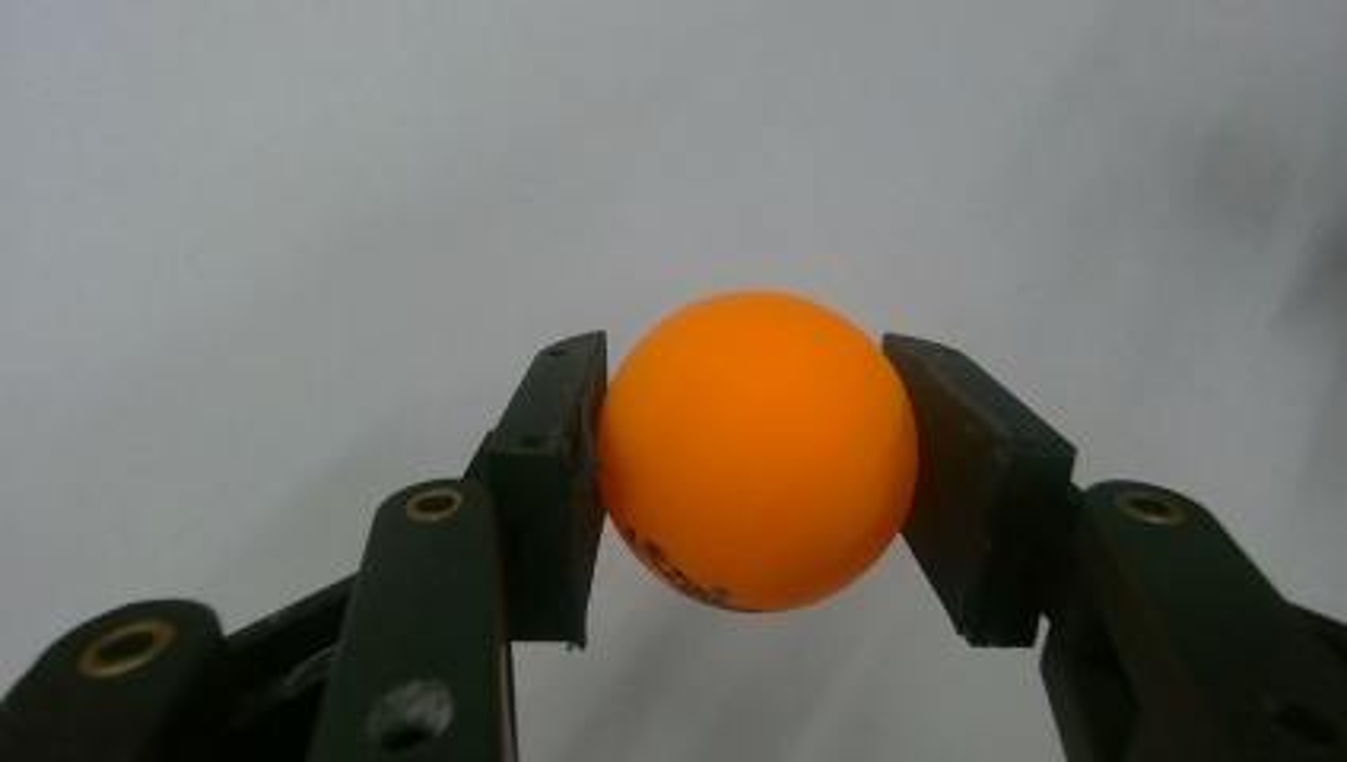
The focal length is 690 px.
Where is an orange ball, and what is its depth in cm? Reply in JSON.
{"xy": [754, 420], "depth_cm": 7.9}
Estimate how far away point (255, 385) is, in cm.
16.3
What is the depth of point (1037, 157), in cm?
21.4
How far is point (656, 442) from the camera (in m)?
0.082
